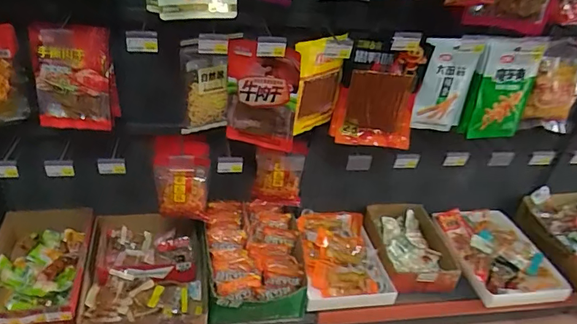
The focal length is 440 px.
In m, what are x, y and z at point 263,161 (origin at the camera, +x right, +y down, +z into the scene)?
(-0.070, -0.001, 1.231)

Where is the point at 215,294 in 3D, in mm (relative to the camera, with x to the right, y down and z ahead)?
(-191, 344, 1147)

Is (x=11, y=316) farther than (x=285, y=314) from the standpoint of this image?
No

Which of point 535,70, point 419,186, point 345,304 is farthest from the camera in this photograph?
point 419,186

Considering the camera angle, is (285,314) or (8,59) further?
(285,314)

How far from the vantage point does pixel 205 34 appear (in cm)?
89.9

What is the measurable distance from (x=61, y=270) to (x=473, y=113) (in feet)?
3.86

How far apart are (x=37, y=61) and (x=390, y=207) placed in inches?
45.05

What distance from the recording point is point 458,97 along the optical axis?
1.13m

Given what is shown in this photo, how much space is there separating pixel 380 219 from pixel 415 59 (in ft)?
2.05

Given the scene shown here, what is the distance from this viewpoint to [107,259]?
1267mm

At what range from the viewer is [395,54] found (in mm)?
1024

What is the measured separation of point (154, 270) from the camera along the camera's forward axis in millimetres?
1224

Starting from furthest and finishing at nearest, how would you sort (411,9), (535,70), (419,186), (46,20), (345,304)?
(419,186)
(345,304)
(535,70)
(411,9)
(46,20)

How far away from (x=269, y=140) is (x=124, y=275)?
0.56 meters

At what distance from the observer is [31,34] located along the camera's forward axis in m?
0.88

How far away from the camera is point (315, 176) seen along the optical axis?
1.35m

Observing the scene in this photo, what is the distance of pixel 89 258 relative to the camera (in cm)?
121.8

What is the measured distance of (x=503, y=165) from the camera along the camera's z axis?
4.120 feet

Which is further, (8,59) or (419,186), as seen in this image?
(419,186)

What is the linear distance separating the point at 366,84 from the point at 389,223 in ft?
1.93

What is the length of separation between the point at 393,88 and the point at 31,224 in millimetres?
1100

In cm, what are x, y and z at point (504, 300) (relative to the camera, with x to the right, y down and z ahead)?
(63.1, 40.6, 137.1)
